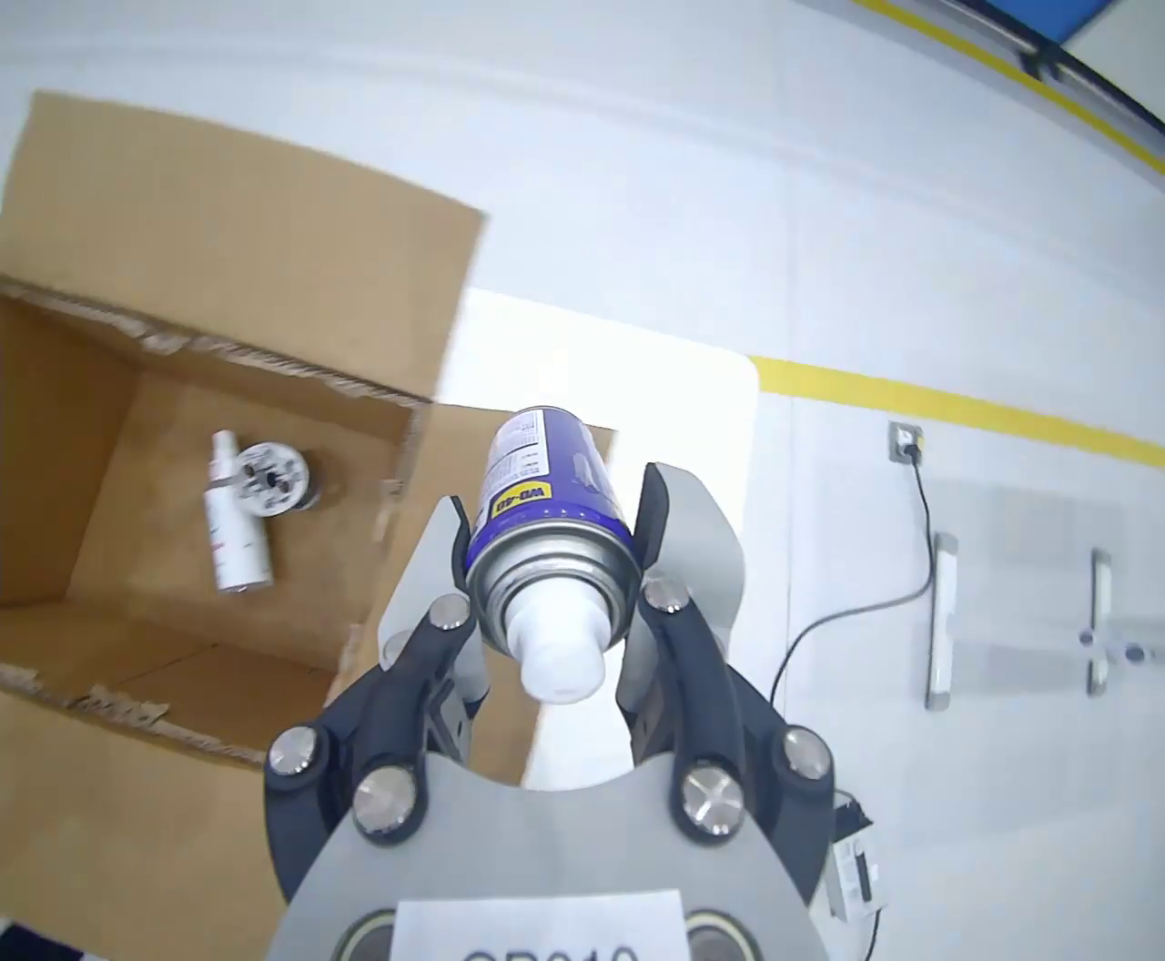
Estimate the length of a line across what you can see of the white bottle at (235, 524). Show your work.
Actual size ≈ 14.0 cm
Edge pixels: (221, 430), (245, 589)
Size in the image = √((245 − 221)² + (589 − 430)²) = 161 px
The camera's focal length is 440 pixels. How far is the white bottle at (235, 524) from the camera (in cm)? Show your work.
Depth = focal length × actual size ÷ size in the image = 440 × 14.0 ÷ 161 = 38.3 cm
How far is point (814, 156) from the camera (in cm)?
128.9
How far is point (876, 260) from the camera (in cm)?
127.9
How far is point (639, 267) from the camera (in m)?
1.14
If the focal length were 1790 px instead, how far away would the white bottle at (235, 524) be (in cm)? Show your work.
Depth = focal length × actual size ÷ size in the image = 1790 × 14.0 ÷ 161 = 155.7 cm
